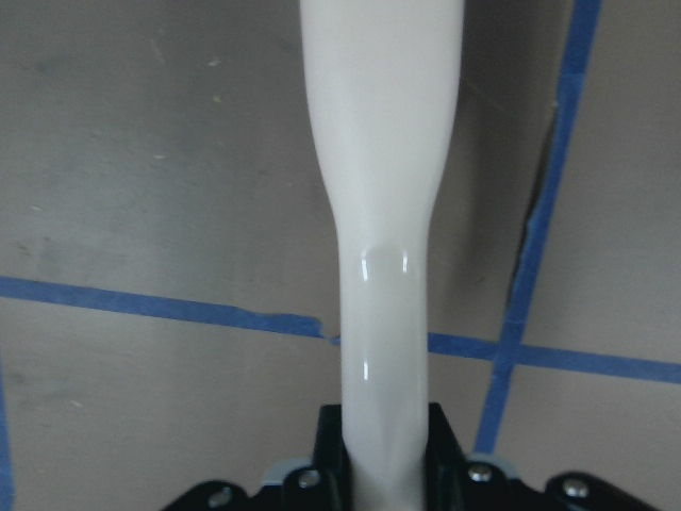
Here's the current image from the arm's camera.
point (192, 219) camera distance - 20.6 centimetres
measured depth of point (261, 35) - 18.4 centimetres
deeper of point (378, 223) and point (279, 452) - Point (279, 452)
